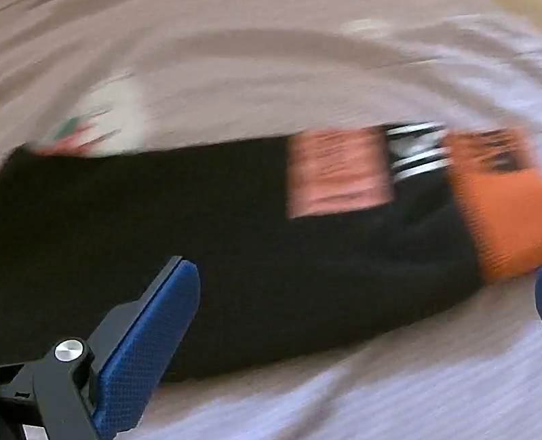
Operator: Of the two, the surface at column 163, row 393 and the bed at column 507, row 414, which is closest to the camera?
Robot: The bed at column 507, row 414
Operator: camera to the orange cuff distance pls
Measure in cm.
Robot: 15.3 centimeters
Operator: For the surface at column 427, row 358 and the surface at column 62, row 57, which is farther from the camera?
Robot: The surface at column 62, row 57
